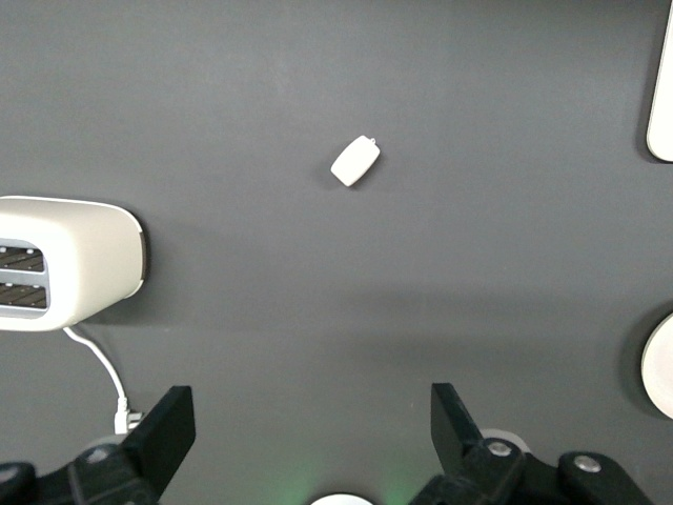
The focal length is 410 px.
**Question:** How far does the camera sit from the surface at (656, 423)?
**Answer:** 24.1 inches

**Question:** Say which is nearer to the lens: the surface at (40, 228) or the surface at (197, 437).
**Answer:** The surface at (40, 228)

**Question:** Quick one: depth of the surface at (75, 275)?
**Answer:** 17.2 inches

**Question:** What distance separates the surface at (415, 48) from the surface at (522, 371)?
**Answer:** 18.8 inches

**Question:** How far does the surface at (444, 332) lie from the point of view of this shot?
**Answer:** 23.4 inches

